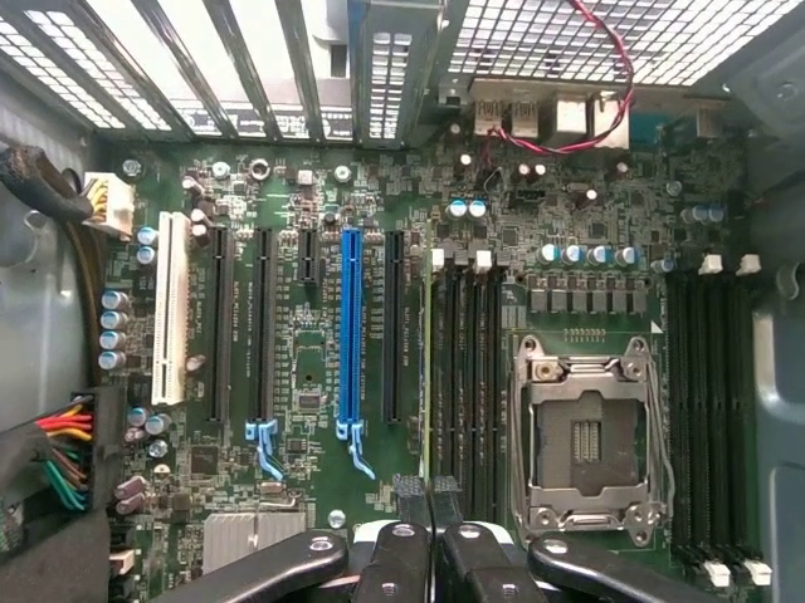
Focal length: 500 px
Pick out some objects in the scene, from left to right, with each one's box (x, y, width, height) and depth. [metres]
- multicolored wire bundle: [36, 405, 57, 106]; 0.192 m
- multicolored wire bundle: [82, 178, 26, 43]; 0.205 m
- green computer motherboard: [107, 137, 639, 465]; 0.232 m
- white expansion slot: [152, 212, 38, 193]; 0.216 m
- black RAM slot: [208, 226, 27, 196]; 0.225 m
- black RAM slot: [249, 227, 28, 194]; 0.227 m
- black RAM slot: [298, 229, 21, 56]; 0.230 m
- blue expansion slot: [336, 229, 39, 251]; 0.226 m
- black RAM slot: [382, 231, 23, 192]; 0.235 m
- black RAM slot: [441, 265, 19, 215]; 0.238 m
- black RAM slot: [452, 265, 21, 248]; 0.234 m
- black RAM slot: [463, 270, 23, 249]; 0.240 m
- black RAM slot: [479, 269, 24, 254]; 0.241 m
- black RAM slot: [667, 273, 26, 286]; 0.244 m
- black RAM slot: [688, 278, 24, 272]; 0.247 m
- black RAM slot: [702, 276, 30, 272]; 0.249 m
- black RAM slot: [726, 276, 31, 281]; 0.250 m

